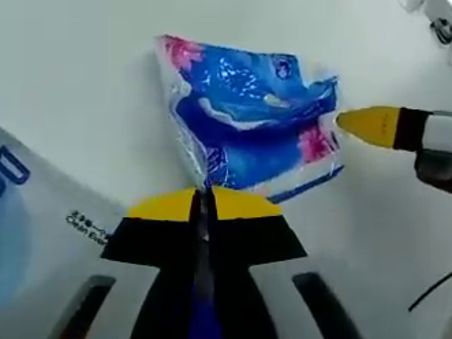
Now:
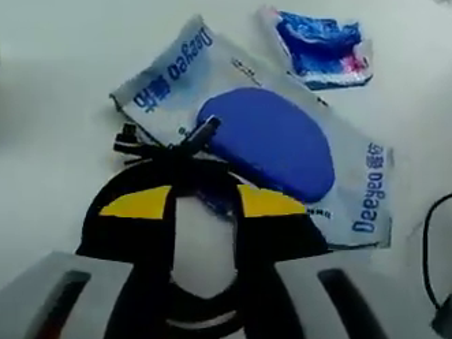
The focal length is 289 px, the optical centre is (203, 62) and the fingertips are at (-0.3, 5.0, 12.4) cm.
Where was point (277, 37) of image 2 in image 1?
[180, 125]
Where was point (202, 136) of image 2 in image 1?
out of view
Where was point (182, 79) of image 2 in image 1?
out of view
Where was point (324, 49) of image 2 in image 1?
[270, 133]
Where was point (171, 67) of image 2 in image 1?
out of view
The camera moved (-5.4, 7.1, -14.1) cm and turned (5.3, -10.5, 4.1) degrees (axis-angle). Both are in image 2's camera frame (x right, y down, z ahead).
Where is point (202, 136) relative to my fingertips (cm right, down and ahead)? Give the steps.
Match in image 1: out of view, so can't triangulate
Depth: about 16.5 cm
Right of the camera = (x - centre x) * depth / focal length = (202 - 203) * 16.5 / 289 = -0.1 cm
Down from the camera = (y - centre y) * depth / focal length = (136 - 62) * 16.5 / 289 = 4.2 cm
Offset = (right, down, depth) - fingertips = (-0.1, 4.2, 16.5) - (-0.3, 5.0, 12.4) = (0.2, -0.8, 4.1) cm
Between the fingers? no
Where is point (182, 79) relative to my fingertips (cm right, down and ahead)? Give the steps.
Match in image 1: out of view, so can't triangulate
Depth: about 20.7 cm
Right of the camera = (x - centre x) * depth / focal length = (182 - 203) * 20.7 / 289 = -1.5 cm
Down from the camera = (y - centre y) * depth / focal length = (79 - 62) * 20.7 / 289 = 1.2 cm
Offset = (right, down, depth) - fingertips = (-1.5, 1.2, 20.7) - (-0.3, 5.0, 12.4) = (-1.2, -3.8, 8.3) cm
Between the fingers? no
